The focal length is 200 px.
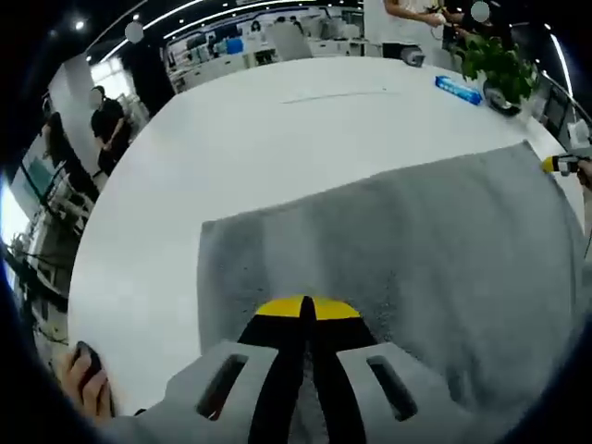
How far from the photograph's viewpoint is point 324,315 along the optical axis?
8.7 centimetres

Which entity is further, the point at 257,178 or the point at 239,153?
the point at 239,153

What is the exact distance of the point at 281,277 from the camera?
0.435 feet

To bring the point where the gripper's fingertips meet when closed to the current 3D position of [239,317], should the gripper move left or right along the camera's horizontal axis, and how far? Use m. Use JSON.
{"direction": "left", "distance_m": 0.042}

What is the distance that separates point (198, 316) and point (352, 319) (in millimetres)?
111

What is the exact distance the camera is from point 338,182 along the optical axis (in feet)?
0.598

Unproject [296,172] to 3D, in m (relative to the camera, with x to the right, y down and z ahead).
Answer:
(-0.007, -0.043, 0.197)

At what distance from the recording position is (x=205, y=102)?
429 mm

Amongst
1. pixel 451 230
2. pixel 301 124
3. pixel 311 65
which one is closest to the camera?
pixel 451 230

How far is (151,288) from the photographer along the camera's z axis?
0.433ft

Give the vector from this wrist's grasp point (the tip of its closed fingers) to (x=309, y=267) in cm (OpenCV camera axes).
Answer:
(0.7, -1.3, 1.1)

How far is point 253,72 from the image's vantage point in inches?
23.40

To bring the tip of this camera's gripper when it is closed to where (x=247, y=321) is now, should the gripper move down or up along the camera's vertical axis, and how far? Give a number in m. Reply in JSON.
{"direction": "down", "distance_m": 0.021}

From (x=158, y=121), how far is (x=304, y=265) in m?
0.635

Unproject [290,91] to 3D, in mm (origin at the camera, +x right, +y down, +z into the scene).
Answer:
(-27, -272, 368)

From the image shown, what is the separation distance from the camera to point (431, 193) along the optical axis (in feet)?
0.535

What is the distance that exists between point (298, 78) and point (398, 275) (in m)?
0.530

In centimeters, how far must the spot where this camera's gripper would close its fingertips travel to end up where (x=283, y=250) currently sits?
3.5

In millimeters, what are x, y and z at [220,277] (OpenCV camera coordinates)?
(-64, 48, 136)

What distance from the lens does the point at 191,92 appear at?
60.5cm

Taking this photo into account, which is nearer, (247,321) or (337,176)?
(247,321)

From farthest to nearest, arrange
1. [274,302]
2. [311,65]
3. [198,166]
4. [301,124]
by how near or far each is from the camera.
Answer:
1. [311,65]
2. [301,124]
3. [198,166]
4. [274,302]

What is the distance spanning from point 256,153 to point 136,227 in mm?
184

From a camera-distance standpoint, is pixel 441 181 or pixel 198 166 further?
pixel 198 166

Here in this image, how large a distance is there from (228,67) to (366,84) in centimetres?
221.9

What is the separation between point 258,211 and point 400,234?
122 millimetres

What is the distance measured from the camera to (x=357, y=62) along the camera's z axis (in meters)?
0.598
